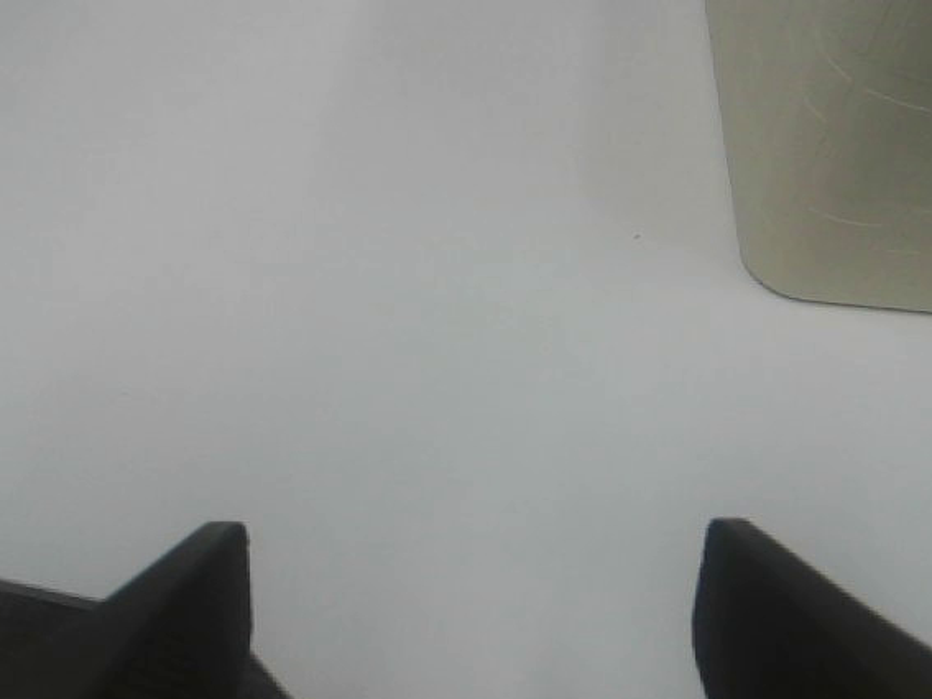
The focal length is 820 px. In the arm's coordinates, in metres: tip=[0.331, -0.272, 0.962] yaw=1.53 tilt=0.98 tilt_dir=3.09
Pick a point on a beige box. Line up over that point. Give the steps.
Beige box: pixel (868, 148)
Spot straight below the gripper: below the image
Offset right in the image ≈ 0.156 m
Offset up in the image ≈ 0.205 m
Image right, in the arm's axes = (cos(yaw), sin(yaw)) = (cos(1.53), sin(1.53)) = (0.041, 0.999)
Image up, in the arm's axes = (-sin(yaw), cos(yaw)) = (-0.999, 0.041)
Move = offset right · image right + offset up · image up = 0.156 · (0.041, 0.999) + 0.205 · (-0.999, 0.041) = (-0.198, 0.164) m
Goal = tip + move = (0.331, -0.272) + (-0.198, 0.164) = (0.133, -0.108) m
Length of the move = √((-0.198)² + 0.164²) = 0.257 m
Lined up before moving (within 0.02 m)? 0.257 ≥ 0.02, so no
